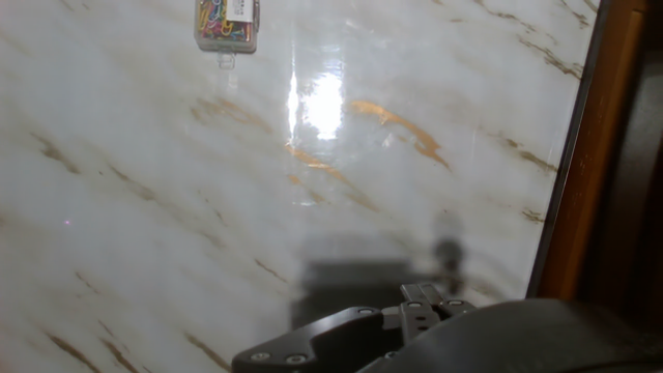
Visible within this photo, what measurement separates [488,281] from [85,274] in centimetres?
37.6

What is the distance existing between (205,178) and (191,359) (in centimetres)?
16.9

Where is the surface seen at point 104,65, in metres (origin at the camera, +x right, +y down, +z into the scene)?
(-0.211, -0.111, 0.425)

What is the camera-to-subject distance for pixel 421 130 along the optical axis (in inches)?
17.29

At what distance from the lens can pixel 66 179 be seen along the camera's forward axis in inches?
16.82

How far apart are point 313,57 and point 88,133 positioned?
215 millimetres

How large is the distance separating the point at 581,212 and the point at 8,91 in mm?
530

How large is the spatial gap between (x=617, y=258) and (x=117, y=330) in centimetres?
46.4

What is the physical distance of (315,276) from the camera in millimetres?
440

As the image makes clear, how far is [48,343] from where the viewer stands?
43.2cm

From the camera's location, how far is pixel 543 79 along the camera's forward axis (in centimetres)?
44.2

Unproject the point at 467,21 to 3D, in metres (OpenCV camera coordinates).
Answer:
(0.120, -0.155, 0.437)

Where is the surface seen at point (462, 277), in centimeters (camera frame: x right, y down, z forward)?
(11.9, 8.4, 44.7)

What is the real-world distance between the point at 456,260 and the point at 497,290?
50 millimetres

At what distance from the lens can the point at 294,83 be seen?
43.3 cm

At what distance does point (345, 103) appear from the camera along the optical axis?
1.429 feet

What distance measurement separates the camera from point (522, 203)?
446 mm

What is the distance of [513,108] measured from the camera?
44.2cm
